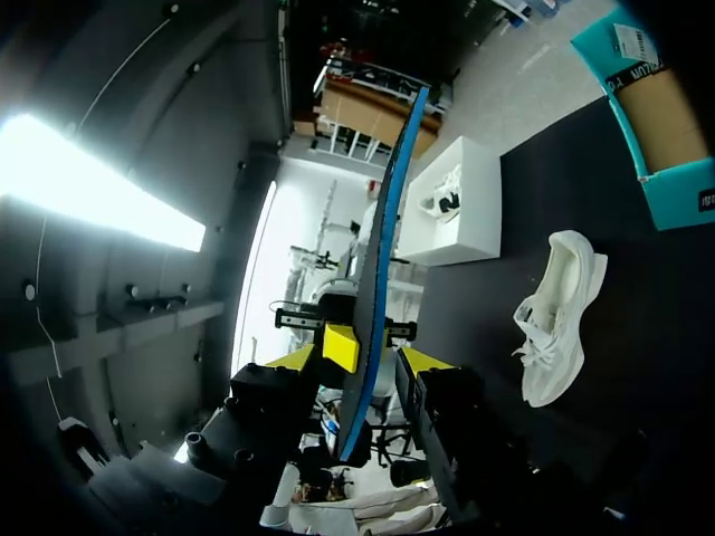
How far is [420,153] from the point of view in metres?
3.450

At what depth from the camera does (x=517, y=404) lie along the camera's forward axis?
32.3 centimetres

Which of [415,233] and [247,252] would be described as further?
[247,252]

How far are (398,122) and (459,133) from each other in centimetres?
100.6

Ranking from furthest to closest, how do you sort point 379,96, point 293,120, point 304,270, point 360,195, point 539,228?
point 360,195 → point 293,120 → point 379,96 → point 304,270 → point 539,228

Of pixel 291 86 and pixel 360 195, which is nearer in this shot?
pixel 291 86

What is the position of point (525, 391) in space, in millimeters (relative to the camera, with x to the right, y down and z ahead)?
(280, 216, 280)

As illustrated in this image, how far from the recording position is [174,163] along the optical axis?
2208mm

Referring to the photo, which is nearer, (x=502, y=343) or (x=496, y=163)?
(x=502, y=343)

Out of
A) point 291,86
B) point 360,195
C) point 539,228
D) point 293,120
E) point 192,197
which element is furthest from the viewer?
point 360,195

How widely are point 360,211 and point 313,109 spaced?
8.061ft

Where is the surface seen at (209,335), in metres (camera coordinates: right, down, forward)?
(-3.320, 1.607, 4.320)

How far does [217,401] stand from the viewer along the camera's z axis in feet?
13.911

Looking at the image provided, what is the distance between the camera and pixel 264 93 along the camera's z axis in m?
3.093

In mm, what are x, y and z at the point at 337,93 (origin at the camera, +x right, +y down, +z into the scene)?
(-295, -2370, 2673)

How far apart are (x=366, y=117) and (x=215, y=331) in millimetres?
5094

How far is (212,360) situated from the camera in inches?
169.57

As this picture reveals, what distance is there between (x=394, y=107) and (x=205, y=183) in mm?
3247

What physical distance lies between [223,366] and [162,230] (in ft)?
13.947

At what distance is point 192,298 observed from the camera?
11.712 feet

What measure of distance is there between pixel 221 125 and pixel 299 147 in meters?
2.107

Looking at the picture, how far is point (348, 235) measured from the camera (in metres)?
4.320

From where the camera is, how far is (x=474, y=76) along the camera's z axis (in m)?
1.984
